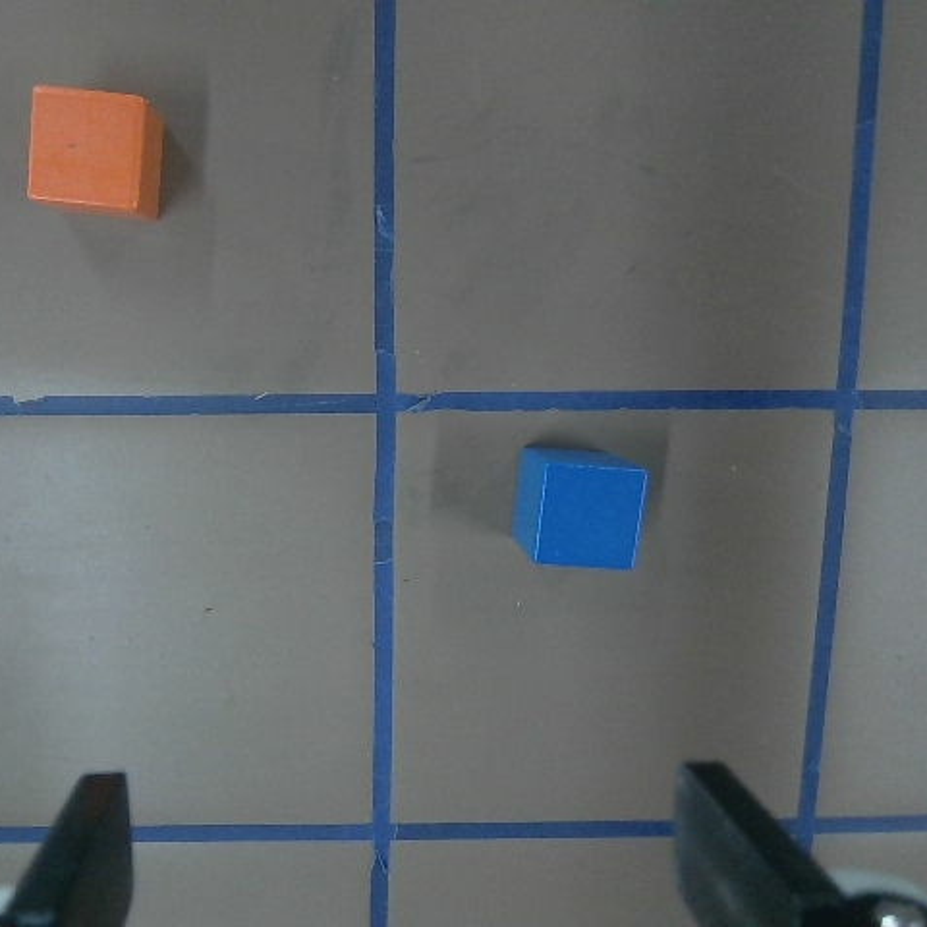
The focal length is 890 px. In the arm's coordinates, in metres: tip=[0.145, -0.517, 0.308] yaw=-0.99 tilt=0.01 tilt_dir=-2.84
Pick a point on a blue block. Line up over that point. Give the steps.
Blue block: pixel (578, 497)
Spot straight below the gripper: (356, 516)
Error right in the picture ≈ 0.104 m
Error up in the picture ≈ 0.014 m
Picture right, in the arm's axes = (cos(yaw), sin(yaw)) = (cos(-0.99), sin(-0.99)) = (0.549, -0.836)
Picture up, in the arm's axes = (-sin(yaw), cos(yaw)) = (0.836, 0.549)
Move = error right · picture right + error up · picture up = 0.104 · (0.549, -0.836) + 0.014 · (0.836, 0.549) = (0.069, -0.079) m
Target = tip + move = (0.145, -0.517) + (0.069, -0.079) = (0.214, -0.596) m
Length of the move = √(0.069² + (-0.079)²) = 0.105 m
Lined up already (within 0.02 m)? 0.105 ≥ 0.02, so no
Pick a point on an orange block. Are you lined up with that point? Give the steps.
Orange block: pixel (97, 143)
Spot straight below the gripper: (356, 516)
Error right in the picture ≈ -0.112 m
Error up in the picture ≈ 0.177 m
Picture right, in the arm's axes = (cos(yaw), sin(yaw)) = (cos(-0.99), sin(-0.99)) = (0.549, -0.836)
Picture up, in the arm's axes = (-sin(yaw), cos(yaw)) = (0.836, 0.549)
Move = error right · picture right + error up · picture up = -0.112 · (0.549, -0.836) + 0.177 · (0.836, 0.549) = (0.086, 0.191) m
Target = tip + move = (0.145, -0.517) + (0.086, 0.191) = (0.231, -0.326) m
Length of the move = √(0.086² + 0.191²) = 0.209 m
Lined up (within 0.02 m)? 0.209 ≥ 0.02, so no
